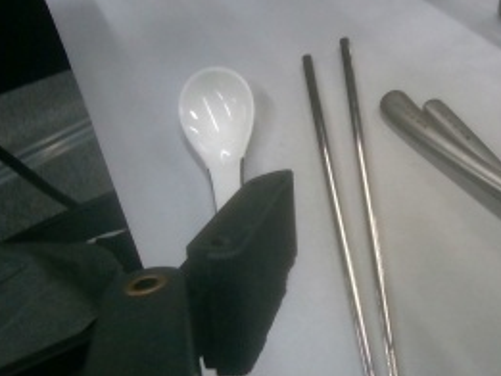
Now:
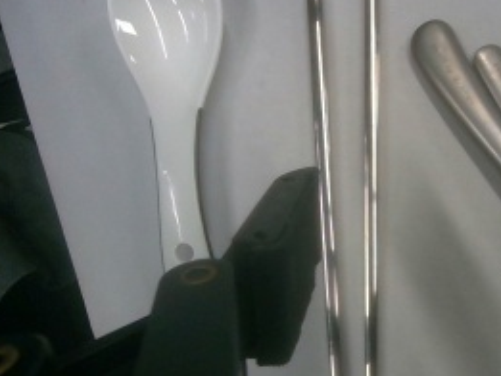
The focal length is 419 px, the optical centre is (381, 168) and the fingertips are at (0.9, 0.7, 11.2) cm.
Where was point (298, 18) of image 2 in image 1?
[303, 105]
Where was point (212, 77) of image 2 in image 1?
[249, 139]
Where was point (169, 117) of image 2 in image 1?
[222, 163]
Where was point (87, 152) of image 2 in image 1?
[157, 203]
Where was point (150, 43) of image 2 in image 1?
[206, 121]
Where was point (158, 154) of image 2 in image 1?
[215, 185]
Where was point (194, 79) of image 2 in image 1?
[238, 140]
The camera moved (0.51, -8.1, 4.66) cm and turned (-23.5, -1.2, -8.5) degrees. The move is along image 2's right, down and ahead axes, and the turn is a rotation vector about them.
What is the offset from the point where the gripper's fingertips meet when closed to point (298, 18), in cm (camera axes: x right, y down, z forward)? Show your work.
Same point in image 1: (303, 105)
Lens distortion: small
Without the rotation = (303, 105) rotated by (23.5, 1.2, 8.5) degrees = (326, -106)
Parallax in y = -106 - 18 = -124 px
Pixels from centre = -106 - 168 = -274 px
Depth = (focal length * move down - pixels from centre * move ahead) / parallax = (419 * (-8.1) - (-274) * 4.66) / (-124) = (-3393.9 - (-1276.84)) / (-124) = -2117.06 / (-124) = 17.1 cm
Right of the camera = (x - centre x) * depth / focal length = (298 - 381) * 17.1 / 419 = -3.4 cm
Down from the camera = (y - centre y) * depth / focal length = (18 - 168) * 17.1 / 419 = -6.1 cm
Offset = (right, down, depth) - fingertips = (-3.4, -6.1, 17.1) - (0.9, 0.7, 11.2) = (-4.3, -6.8, 5.9) cm
Would the fingertips close on that exact spot? no
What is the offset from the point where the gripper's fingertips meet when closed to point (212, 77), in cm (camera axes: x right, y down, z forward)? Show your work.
Same point in image 1: (249, 139)
Lens distortion: small
Without the rotation = (249, 139) rotated by (23.5, 1.2, 8.5) degrees = (262, -71)
Parallax in y = -71 - 77 = -148 px
Pixels from centre = -71 - 168 = -239 px
Depth = (focal length * move down - pixels from centre * move ahead) / parallax = (419 * (-8.1) - (-239) * 4.66) / (-148) = (-3393.9 - (-1113.74)) / (-148) = -2280.16 / (-148) = 15.4 cm
Right of the camera = (x - centre x) * depth / focal length = (212 - 381) * 15.4 / 419 = -6.2 cm
Down from the camera = (y - centre y) * depth / focal length = (77 - 168) * 15.4 / 419 = -3.3 cm
Offset = (right, down, depth) - fingertips = (-6.2, -3.3, 15.4) - (0.9, 0.7, 11.2) = (-7.1, -4.0, 4.2) cm
Would the fingertips close on that exact spot? no
